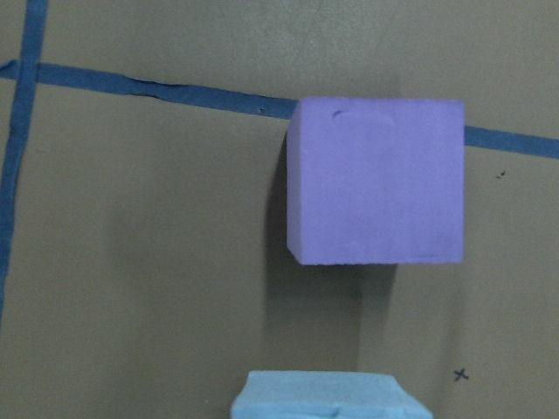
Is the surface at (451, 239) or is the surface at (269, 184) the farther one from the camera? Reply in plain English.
Comparing how far the surface at (451, 239) and the surface at (269, 184) are from the camera, the farther is the surface at (269, 184).

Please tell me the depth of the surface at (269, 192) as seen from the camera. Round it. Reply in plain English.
The surface at (269, 192) has a depth from the camera of 20 centimeters.

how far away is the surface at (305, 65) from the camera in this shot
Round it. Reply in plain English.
The surface at (305, 65) is at a depth of 20 centimeters.

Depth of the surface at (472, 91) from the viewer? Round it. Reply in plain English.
The surface at (472, 91) appears at a camera distance of 21 centimeters.

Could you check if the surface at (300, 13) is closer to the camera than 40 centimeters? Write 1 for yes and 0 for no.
1

